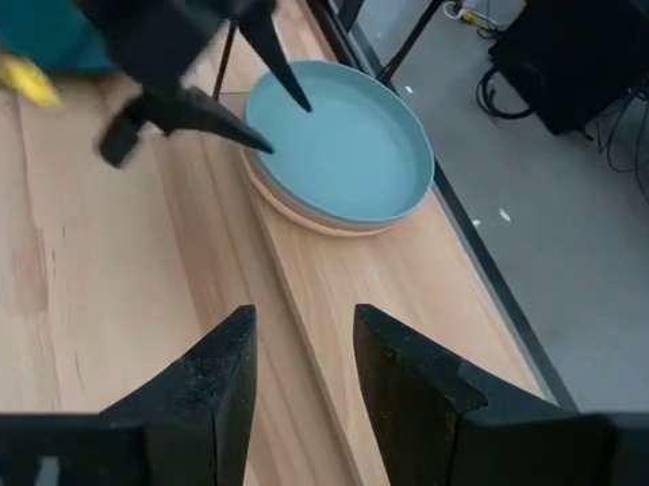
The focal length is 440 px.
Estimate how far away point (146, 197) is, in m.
0.411
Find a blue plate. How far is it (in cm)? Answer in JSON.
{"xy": [42, 29], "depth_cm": 41.7}
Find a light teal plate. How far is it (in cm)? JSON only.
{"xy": [350, 162], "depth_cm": 43.4}
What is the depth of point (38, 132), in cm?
41.0
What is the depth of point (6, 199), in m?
0.371
